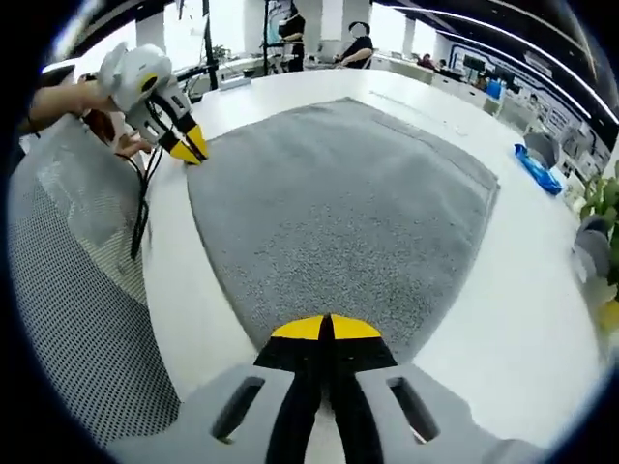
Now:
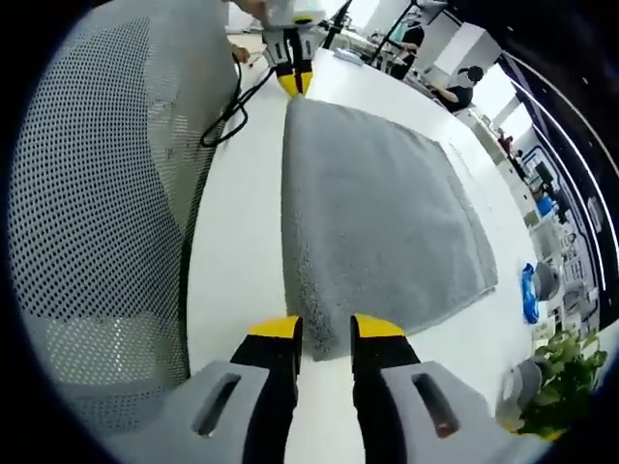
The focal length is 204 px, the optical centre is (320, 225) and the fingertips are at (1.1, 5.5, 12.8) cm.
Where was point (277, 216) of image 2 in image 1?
[216, 287]
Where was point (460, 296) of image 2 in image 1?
[472, 225]
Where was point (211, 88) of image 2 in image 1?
[120, 196]
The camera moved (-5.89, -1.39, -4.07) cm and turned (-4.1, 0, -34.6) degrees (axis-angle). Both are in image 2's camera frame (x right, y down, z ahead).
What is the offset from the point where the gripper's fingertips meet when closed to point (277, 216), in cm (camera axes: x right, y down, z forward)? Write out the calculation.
Match in image 1: (216, 287)
Lens distortion: too large to triangulate
Depth by eye ≈ 17.3 cm
Right of the camera = (x - centre x) × depth / focal length = (277 - 320) × 17.3 / 204 = -3.6 cm
Down from the camera = (y - centre y) × depth / focal length = (216 - 225) × 17.3 / 204 = -0.8 cm
From the fingertips = (right, down, depth) - fingertips = (-3.6, -0.8, 17.3) - (1.1, 5.5, 12.8) = (-4.7, -6.3, 4.5) cm
Is that point where the fingertips would close? no
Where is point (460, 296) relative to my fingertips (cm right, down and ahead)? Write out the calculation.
Match in image 1: (472, 225)
Lens distortion: too large to triangulate
Depth by eye ≈ 20.9 cm
Right of the camera ≈ 18.4 cm
Down from the camera ≈ 9.3 cm
From the fingertips = (right, down, depth) - fingertips = (18.4, 9.3, 20.9) - (1.1, 5.5, 12.8) = (17.3, 3.8, 8.1) cm
Is that point where the fingertips would close? no
